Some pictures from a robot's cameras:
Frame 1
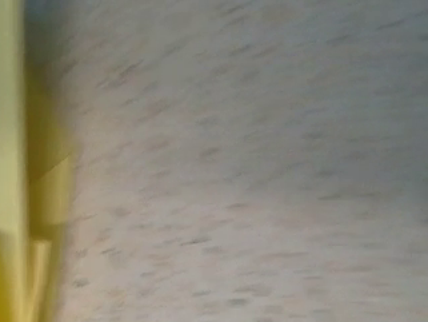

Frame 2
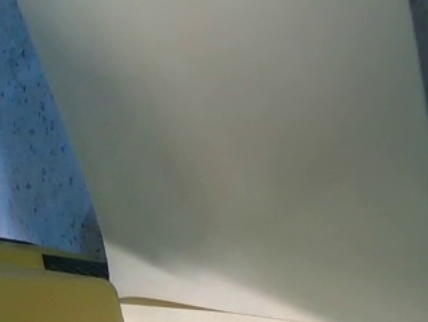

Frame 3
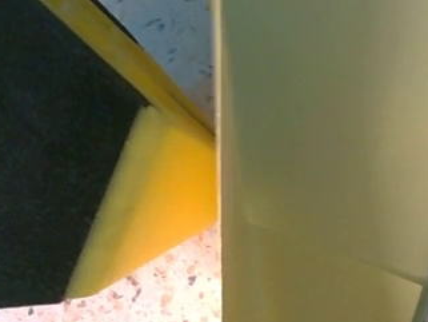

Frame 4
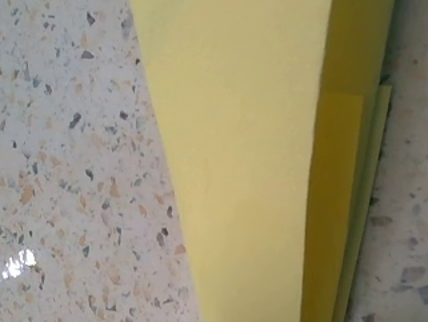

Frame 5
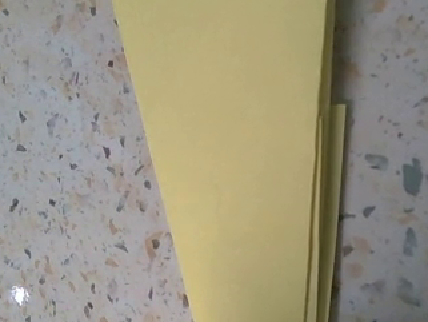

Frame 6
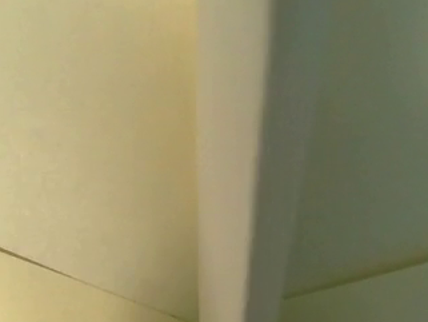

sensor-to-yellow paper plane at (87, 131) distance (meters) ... 0.085
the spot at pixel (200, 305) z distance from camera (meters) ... 0.085
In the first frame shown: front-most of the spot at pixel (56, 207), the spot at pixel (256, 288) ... spot at pixel (256, 288)
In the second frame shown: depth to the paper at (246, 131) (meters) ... 0.102
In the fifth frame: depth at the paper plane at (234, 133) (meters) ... 0.088
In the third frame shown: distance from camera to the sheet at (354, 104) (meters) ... 0.110
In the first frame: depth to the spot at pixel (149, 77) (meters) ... 0.205
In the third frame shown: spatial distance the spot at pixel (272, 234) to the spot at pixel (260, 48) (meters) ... 0.044
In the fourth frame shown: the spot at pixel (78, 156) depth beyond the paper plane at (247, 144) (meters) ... 0.030
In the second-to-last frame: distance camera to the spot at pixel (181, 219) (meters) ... 0.093
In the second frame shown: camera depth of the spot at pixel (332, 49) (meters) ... 0.087
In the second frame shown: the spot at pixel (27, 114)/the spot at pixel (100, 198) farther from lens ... spot at pixel (27, 114)
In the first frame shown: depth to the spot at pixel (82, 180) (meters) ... 0.216
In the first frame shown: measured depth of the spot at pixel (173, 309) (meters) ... 0.193
